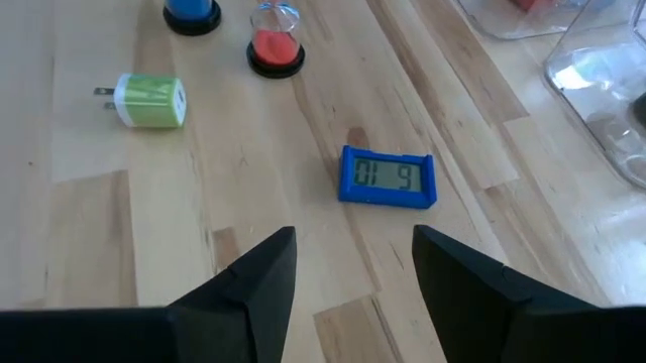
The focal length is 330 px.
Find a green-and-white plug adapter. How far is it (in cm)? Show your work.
Pixel: (148, 96)
Edge pixels: (139, 126), (141, 74)
Apparent span = √((141 − 139)² + (126 − 74)²) = 52 px
Actual span ≈ 3.3 cm
Depth = focal length × actual span / apparent span = 330 × 3.3 / 52 = 20.9 cm
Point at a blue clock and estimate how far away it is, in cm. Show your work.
Pixel: (387, 179)
Edge pixels: (340, 172), (434, 182)
Apparent span = √((434 − 340)² + (182 − 172)²) = 95 px
Actual span ≈ 6.2 cm
Depth = focal length × actual span / apparent span = 330 × 6.2 / 95 = 21.5 cm
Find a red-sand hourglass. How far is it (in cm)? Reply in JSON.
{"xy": [275, 49], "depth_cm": 24.4}
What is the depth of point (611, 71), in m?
0.309
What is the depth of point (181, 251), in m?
0.190
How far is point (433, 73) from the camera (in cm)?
28.1
